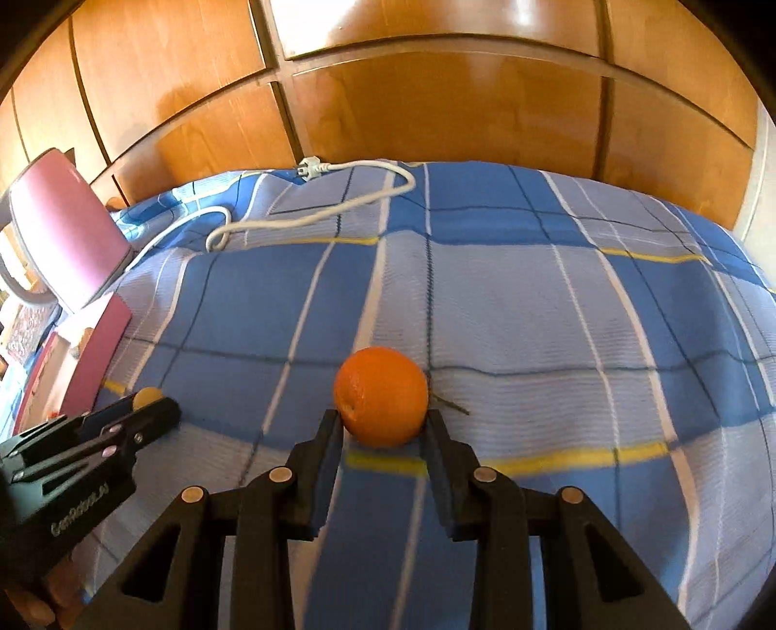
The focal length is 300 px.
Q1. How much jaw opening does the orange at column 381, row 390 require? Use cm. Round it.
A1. Probably around 4 cm.

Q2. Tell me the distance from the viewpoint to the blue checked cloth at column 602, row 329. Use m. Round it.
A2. It's roughly 0.14 m from the lens.

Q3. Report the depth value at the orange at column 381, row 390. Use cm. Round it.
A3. Depth: 11 cm.

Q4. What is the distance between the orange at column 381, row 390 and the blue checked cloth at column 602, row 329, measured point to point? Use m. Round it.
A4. It comes to 0.13 m.

